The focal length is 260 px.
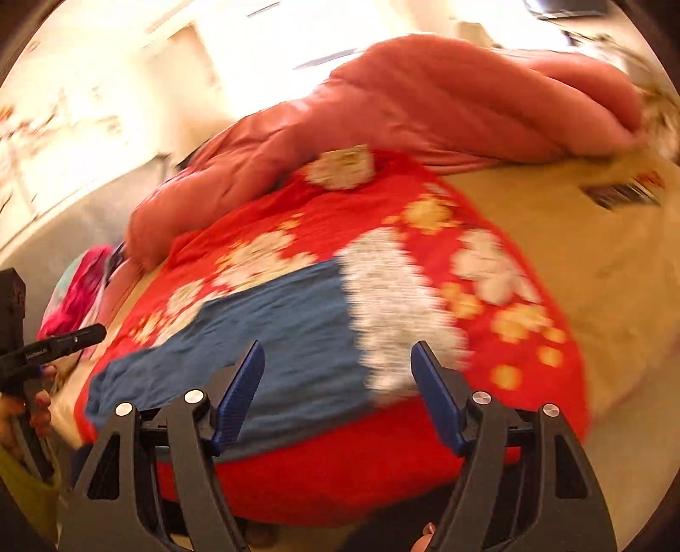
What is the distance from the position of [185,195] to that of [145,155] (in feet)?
5.882

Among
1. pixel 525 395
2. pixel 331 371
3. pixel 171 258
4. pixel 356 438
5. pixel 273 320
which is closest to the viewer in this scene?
pixel 525 395

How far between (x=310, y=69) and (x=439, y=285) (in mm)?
3626

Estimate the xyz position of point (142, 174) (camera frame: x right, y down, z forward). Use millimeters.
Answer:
(-1492, -802, 1461)

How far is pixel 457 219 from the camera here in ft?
1.017

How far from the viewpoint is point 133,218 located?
0.790 metres

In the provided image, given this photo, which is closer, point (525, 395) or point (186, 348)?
point (525, 395)

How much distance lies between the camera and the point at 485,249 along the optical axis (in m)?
0.228

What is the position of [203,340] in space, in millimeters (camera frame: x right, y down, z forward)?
(-169, 77, 293)

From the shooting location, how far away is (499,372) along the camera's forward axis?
0.467ft

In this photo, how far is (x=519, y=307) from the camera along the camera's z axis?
16.7 centimetres

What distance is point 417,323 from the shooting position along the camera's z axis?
0.632 feet

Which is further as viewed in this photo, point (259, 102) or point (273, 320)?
point (259, 102)

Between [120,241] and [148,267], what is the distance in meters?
0.593

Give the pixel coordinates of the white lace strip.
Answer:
(395, 314)

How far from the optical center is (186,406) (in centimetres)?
6.4

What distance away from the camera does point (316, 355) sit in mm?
215

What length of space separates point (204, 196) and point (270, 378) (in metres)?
0.674
